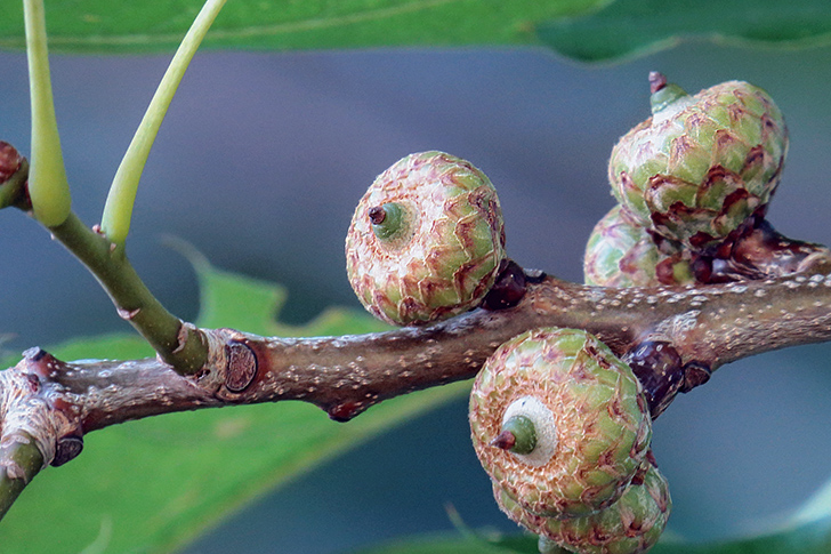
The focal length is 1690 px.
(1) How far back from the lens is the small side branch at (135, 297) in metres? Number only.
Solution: 0.117
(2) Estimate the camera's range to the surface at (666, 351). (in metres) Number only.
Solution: 0.130
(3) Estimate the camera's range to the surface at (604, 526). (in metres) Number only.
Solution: 0.129
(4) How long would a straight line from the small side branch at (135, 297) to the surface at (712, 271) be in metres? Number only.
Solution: 0.050
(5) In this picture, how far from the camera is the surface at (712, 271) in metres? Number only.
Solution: 0.143
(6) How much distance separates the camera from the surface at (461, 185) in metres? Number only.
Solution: 0.131
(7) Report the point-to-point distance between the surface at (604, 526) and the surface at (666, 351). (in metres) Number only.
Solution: 0.014
